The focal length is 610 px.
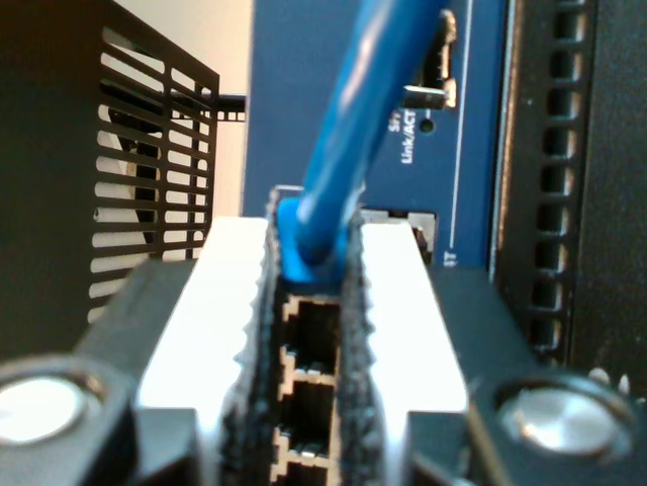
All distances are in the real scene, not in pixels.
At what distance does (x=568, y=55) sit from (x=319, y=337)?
0.06 meters

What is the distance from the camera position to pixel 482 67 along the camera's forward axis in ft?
0.34

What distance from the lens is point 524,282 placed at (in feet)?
0.30

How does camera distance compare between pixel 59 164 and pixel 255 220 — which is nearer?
pixel 255 220

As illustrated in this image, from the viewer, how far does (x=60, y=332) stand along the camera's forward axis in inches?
13.19

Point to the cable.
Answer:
(339, 132)

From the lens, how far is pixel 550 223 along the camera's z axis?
0.306 feet

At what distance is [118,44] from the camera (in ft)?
1.23

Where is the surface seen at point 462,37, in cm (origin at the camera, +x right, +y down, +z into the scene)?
(2.2, -3.4, 10.5)

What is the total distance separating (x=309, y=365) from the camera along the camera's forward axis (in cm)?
11.3

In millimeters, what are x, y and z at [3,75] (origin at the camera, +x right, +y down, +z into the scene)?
(-146, -74, 275)

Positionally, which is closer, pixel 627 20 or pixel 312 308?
pixel 627 20

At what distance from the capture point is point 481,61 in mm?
104

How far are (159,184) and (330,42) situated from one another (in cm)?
34.9

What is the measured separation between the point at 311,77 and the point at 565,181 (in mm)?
46

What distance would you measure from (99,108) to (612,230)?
0.32 m

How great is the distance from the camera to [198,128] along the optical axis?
1.699ft

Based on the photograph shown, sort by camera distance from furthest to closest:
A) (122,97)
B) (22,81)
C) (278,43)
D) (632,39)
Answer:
(122,97) → (22,81) → (278,43) → (632,39)
